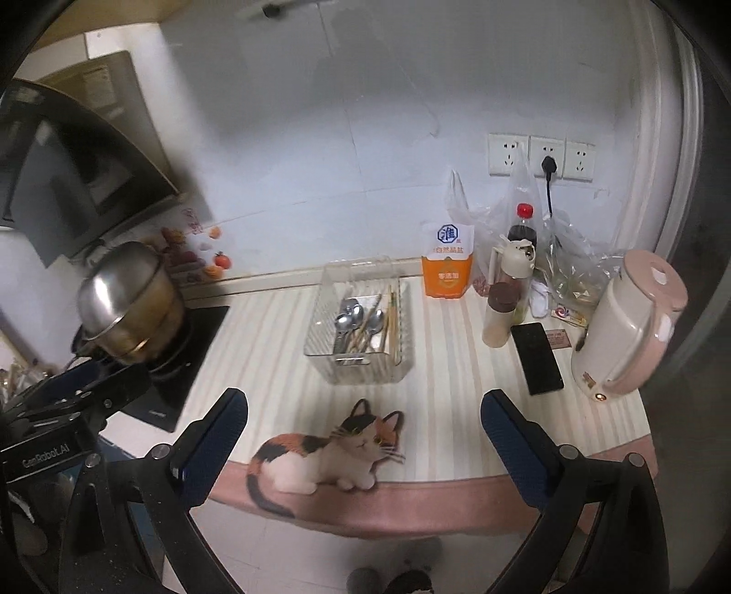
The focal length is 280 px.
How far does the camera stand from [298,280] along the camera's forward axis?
2.452ft

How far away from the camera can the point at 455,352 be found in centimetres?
52.3

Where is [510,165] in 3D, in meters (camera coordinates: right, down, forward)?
(0.296, -0.292, 0.459)

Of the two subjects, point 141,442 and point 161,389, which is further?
point 161,389

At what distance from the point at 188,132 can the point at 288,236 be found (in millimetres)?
372

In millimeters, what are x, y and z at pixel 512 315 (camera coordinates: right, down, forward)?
(262, 9, 448)

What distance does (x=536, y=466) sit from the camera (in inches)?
2.60

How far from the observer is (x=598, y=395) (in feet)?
1.141

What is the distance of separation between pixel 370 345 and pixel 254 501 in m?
0.381

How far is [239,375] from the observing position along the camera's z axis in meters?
0.581

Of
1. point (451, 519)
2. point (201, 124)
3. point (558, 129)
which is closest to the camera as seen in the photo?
point (451, 519)

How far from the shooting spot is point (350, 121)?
0.447m

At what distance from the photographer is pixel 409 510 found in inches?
13.35

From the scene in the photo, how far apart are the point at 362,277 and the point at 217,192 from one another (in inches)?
16.72

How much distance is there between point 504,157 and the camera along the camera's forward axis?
449 millimetres

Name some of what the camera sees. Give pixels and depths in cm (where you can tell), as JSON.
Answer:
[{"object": "orange salt bag", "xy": [447, 265], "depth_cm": 57.0}, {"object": "black phone", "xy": [537, 359], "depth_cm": 46.0}, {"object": "pink kettle", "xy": [626, 325]}]

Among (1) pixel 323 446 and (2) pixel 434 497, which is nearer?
(2) pixel 434 497

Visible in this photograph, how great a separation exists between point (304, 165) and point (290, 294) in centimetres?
34.6
